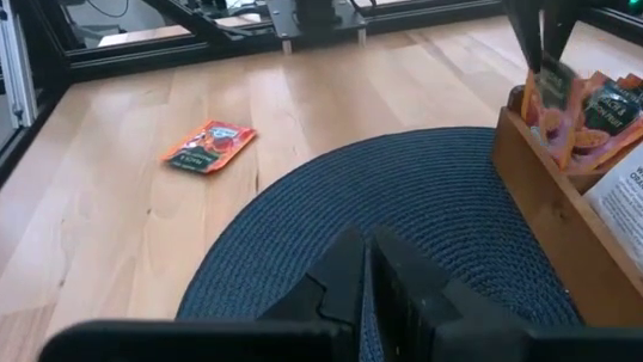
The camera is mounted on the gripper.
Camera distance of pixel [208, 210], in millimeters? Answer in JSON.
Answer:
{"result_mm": 305}
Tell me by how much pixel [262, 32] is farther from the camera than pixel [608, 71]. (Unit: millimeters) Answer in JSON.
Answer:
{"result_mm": 120}
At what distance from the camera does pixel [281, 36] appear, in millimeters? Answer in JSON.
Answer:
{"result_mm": 526}
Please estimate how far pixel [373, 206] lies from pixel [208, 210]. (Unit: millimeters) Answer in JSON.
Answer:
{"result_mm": 128}
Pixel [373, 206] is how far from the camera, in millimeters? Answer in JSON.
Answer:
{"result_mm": 288}
